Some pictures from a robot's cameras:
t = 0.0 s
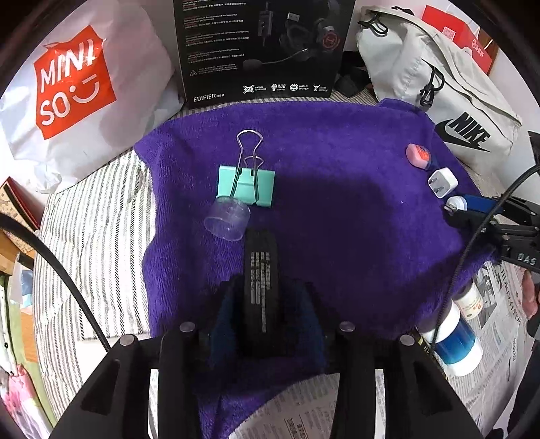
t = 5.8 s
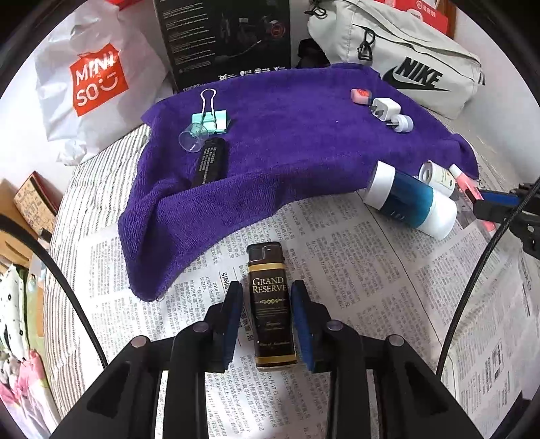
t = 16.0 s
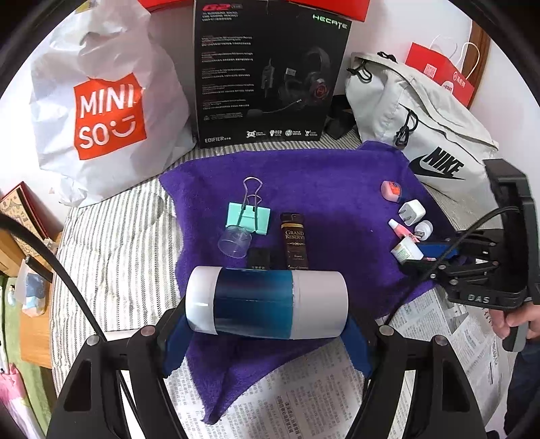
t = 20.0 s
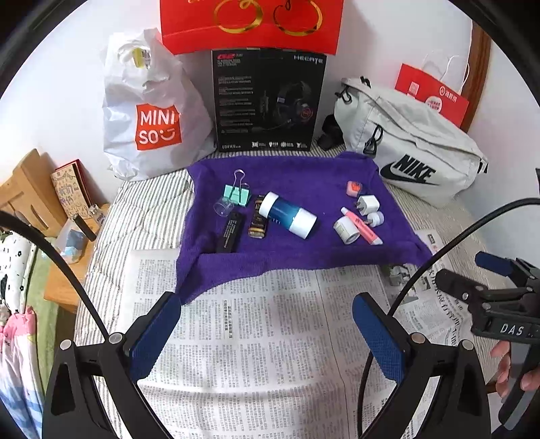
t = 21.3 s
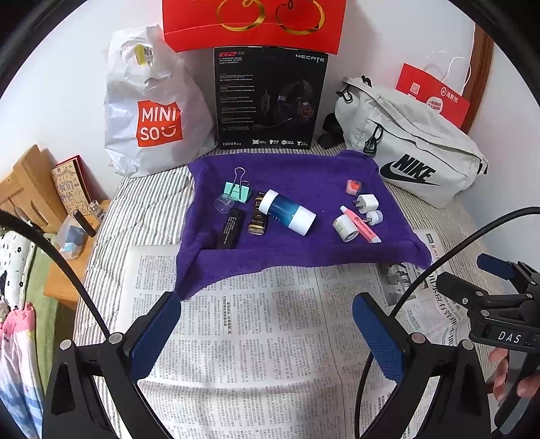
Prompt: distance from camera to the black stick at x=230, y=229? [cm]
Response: approximately 28.4 centimeters

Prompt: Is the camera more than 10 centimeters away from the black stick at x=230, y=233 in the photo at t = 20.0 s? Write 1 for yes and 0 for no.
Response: 1

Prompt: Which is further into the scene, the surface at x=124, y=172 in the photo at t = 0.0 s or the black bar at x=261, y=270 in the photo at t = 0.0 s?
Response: the surface at x=124, y=172 in the photo at t = 0.0 s

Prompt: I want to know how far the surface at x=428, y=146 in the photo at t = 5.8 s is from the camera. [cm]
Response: approximately 13.6 centimeters

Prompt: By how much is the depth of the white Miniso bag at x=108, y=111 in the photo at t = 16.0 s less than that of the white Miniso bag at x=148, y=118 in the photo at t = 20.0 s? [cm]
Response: 14.0 centimeters

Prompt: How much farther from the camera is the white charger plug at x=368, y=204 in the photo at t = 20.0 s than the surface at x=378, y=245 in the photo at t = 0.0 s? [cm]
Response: 16.5 centimeters

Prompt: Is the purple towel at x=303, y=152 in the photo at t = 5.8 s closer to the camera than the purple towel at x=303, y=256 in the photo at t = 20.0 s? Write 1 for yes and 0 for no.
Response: 1

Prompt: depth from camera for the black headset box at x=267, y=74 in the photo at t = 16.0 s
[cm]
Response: approximately 21.6 centimeters

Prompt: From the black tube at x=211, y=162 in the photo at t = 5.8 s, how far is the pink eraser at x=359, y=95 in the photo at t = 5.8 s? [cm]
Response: approximately 22.2 centimeters

